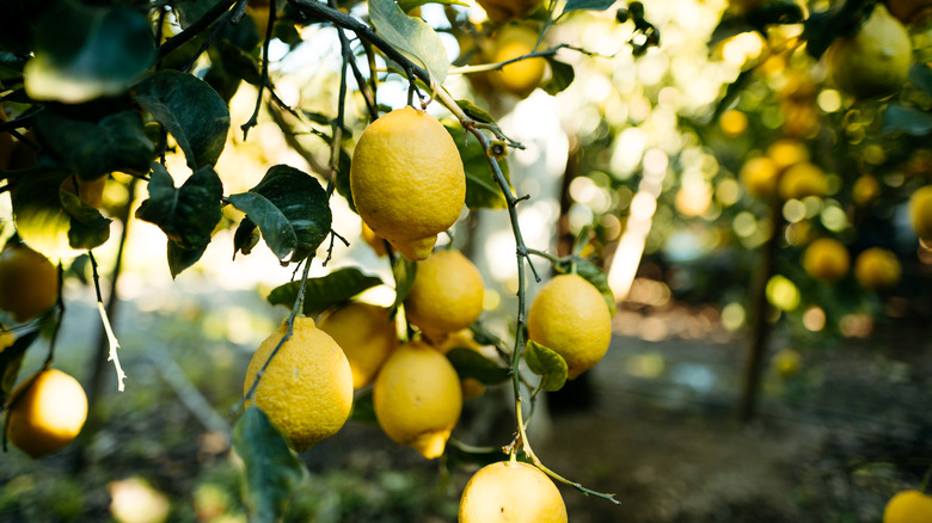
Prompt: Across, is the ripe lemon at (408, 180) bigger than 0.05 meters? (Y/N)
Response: Y.

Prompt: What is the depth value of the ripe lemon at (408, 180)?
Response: 0.371 meters.

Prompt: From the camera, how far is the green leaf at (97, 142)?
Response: 0.305 meters.

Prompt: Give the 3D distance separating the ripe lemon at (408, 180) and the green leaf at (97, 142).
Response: 0.166 meters.

